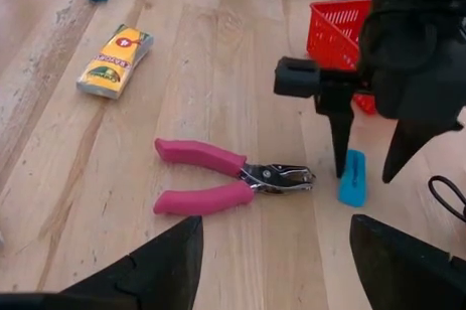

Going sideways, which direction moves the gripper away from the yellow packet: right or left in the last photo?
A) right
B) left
A
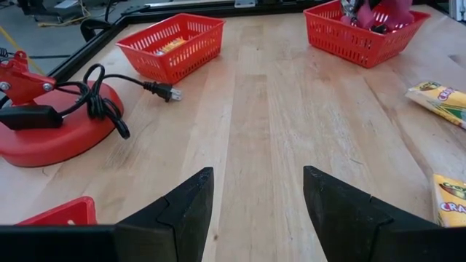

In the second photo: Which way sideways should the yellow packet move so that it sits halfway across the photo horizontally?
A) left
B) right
A
